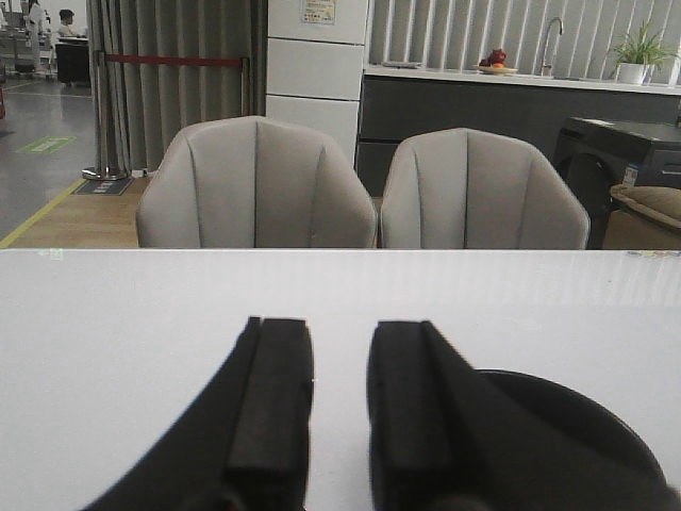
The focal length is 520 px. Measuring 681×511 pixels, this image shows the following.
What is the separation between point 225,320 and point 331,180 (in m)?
0.533

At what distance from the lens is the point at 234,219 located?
1.140 metres

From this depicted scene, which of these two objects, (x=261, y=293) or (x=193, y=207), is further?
(x=193, y=207)

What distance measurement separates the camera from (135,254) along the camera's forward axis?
82.7cm

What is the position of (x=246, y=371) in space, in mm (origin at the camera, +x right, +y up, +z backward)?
(-17, -25, -95)

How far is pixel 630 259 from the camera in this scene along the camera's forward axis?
0.985 m

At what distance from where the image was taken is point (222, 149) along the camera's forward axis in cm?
111.7

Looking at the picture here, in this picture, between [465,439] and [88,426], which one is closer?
[465,439]

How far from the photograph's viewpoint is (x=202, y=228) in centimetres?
110.4

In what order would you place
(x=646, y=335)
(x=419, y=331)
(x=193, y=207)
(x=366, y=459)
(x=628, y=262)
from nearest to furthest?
(x=419, y=331) → (x=366, y=459) → (x=646, y=335) → (x=628, y=262) → (x=193, y=207)

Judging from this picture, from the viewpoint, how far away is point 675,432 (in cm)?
53.3

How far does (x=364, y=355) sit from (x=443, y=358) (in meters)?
0.530

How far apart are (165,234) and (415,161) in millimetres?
573

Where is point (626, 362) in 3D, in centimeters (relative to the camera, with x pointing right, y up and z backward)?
(35.0, -15.7, -65.0)

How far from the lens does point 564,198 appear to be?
3.907ft

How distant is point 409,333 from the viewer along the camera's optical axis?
0.113 m

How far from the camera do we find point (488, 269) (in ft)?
2.901

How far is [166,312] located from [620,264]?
0.784m

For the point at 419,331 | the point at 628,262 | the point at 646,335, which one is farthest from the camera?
the point at 628,262

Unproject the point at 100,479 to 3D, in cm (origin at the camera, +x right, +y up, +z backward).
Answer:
(-19.2, -19.6, -42.4)

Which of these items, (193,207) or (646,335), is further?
(193,207)

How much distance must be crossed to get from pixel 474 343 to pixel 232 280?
0.352 meters

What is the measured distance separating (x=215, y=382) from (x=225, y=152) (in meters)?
1.070
